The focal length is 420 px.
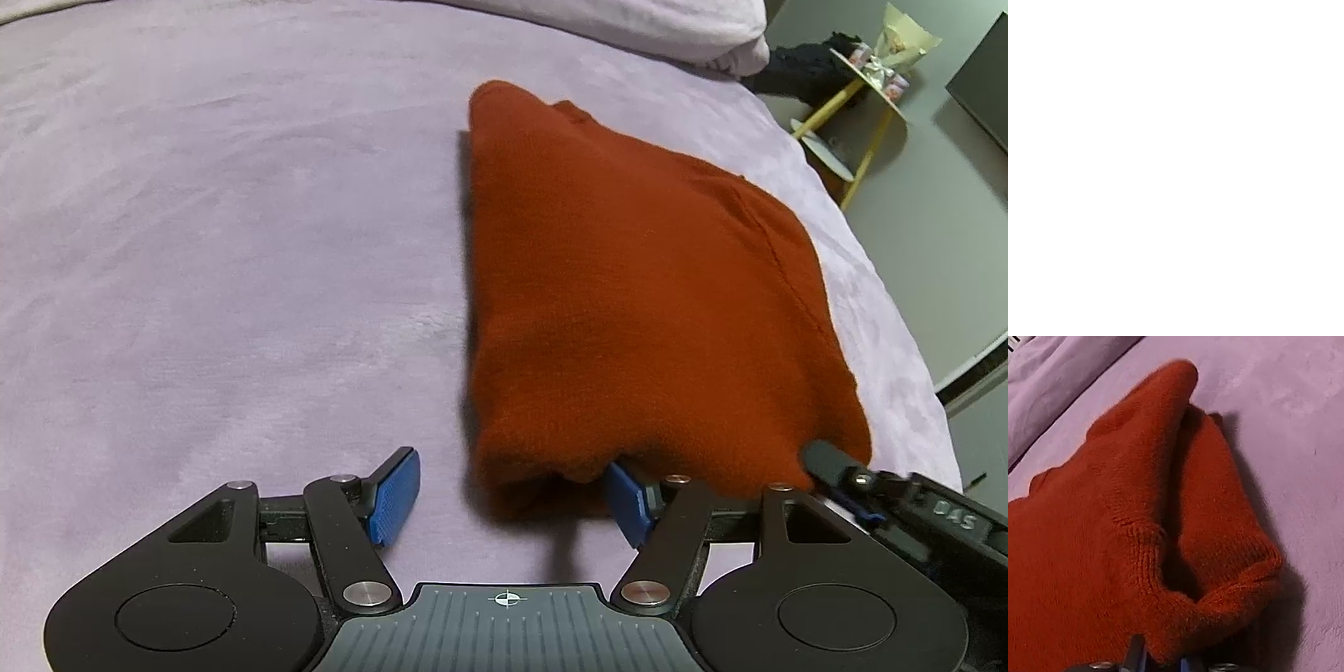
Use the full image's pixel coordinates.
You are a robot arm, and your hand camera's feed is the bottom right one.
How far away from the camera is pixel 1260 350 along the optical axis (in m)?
0.308

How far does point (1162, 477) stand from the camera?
175mm

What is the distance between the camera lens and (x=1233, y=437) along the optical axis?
259 millimetres

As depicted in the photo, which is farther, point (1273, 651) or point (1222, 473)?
point (1222, 473)

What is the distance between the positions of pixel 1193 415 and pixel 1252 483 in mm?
46

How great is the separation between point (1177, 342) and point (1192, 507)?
1.218ft

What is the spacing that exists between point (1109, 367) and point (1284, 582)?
1.779 ft

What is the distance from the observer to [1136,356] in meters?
0.569

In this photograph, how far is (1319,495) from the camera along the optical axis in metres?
0.181

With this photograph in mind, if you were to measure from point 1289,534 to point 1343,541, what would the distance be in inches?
1.09

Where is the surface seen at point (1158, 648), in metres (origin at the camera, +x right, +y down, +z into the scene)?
(-0.005, 0.040, 0.113)

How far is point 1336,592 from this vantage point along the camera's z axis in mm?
143

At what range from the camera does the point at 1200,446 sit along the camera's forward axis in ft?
0.634

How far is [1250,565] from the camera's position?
13.8 cm

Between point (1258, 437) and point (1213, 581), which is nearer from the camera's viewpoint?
point (1213, 581)

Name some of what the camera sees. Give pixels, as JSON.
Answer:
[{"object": "heaped duvet", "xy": [1046, 350]}, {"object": "sweater", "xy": [1103, 561]}]

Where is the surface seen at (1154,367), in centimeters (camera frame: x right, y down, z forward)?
(-2.4, -15.8, 47.6)
